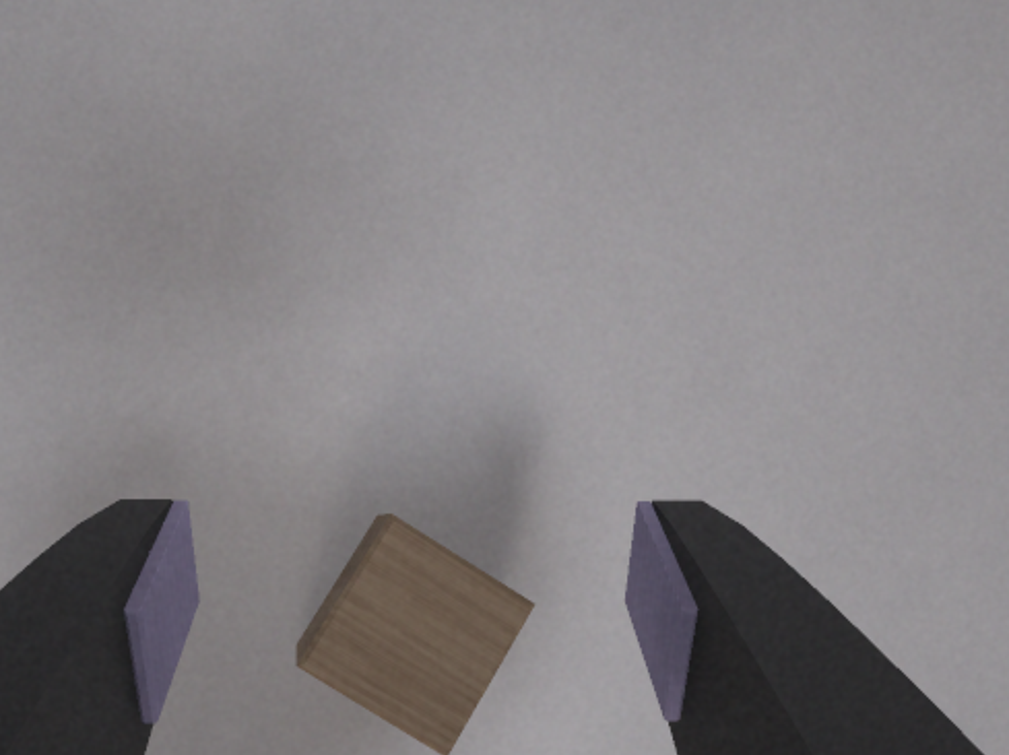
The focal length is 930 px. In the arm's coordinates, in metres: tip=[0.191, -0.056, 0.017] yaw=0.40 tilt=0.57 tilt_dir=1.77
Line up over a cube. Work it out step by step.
Cube: at (413, 632)
Going straight down, the gripper lands at: (384, 544)
Offset right in the image ≈ 0.006 m
Offset up in the image ≈ -0.017 m
Image right, in the arm's axes = (cos(yaw), sin(yaw)) = (cos(0.40), sin(0.40)) = (0.921, 0.389)
Image up, in the arm's axes = (-sin(yaw), cos(yaw)) = (-0.389, 0.921)
Move = offset right × image right + offset up × image up = 0.006 × (0.921, 0.389) + (-0.017) × (-0.389, 0.921) = (0.012, -0.013) m
Target = tip + move = (0.191, -0.056) + (0.012, -0.013) = (0.203, -0.069) m
Distance to move = √(0.012² + (-0.013)²) = 0.018 m
Lined up before moving (within 0.02 m)? 0.018 < 0.02, so yes
